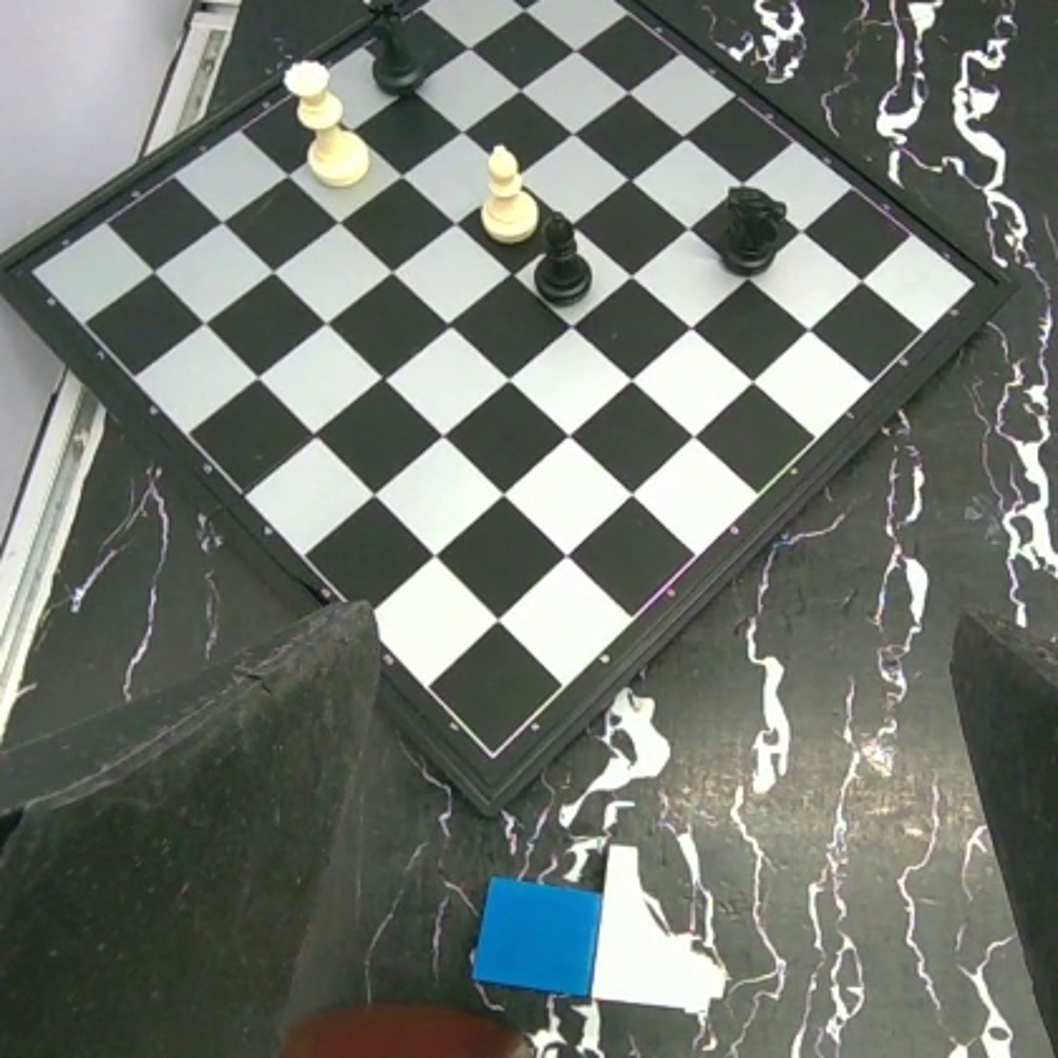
<question>Okay, the chessboard at pixel column 439, row 447 versus the small blue-white block at pixel column 540, row 930: which one's closer to the camera?
A: the small blue-white block B: the chessboard</question>
<answer>A</answer>
<question>Planning a pinch grasp on the small blue-white block at pixel column 540, row 930: how wide is it?
A: 1 cm B: 4 cm C: 2 cm D: 8 cm</question>
<answer>B</answer>
<question>I'm wondering how far the small blue-white block at pixel column 540, row 930 is from the chessboard at pixel column 439, row 447.
A: 30 cm B: 18 cm</question>
<answer>B</answer>
